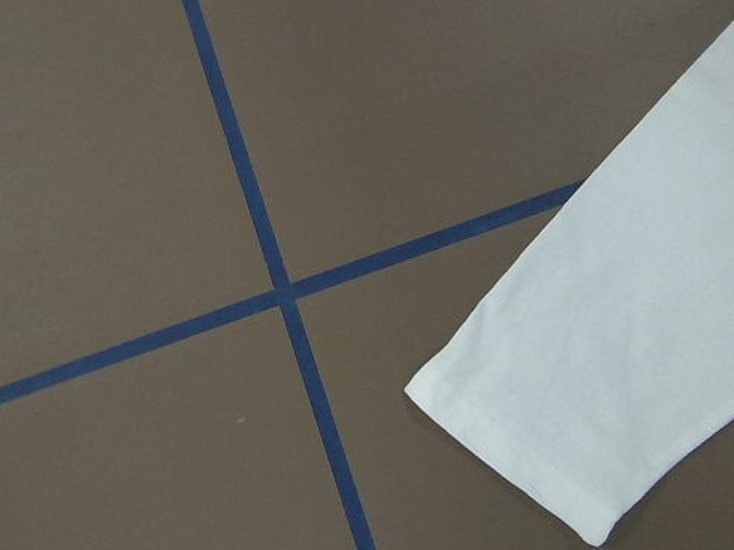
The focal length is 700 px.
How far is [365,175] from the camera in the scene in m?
0.412

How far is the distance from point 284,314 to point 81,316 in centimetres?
12.2

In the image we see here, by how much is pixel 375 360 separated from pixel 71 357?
18.0 centimetres

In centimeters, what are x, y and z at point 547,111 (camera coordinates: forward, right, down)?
(41.0, 10.6, -9.6)

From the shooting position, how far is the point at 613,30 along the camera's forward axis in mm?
415

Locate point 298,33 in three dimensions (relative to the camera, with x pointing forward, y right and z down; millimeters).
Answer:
(428, -42, -149)

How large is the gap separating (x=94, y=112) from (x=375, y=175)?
18.0 centimetres

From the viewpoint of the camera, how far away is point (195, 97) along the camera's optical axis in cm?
42.6

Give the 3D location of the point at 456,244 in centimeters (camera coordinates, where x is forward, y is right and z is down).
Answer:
(40.3, 5.2, -1.8)

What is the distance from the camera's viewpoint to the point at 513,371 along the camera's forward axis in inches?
15.27

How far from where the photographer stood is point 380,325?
1.315 feet

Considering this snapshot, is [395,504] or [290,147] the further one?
[290,147]

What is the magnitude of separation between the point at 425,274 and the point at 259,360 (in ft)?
0.356

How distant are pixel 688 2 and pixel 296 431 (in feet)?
1.122

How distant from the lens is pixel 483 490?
0.387m

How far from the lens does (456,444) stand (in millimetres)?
391

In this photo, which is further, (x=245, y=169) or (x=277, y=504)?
(x=245, y=169)

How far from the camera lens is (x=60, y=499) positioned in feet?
1.310

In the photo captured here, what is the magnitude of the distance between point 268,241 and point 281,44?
0.408 ft

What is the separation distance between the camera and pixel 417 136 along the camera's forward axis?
16.27 inches

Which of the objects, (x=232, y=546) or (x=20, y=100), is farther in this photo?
(x=20, y=100)
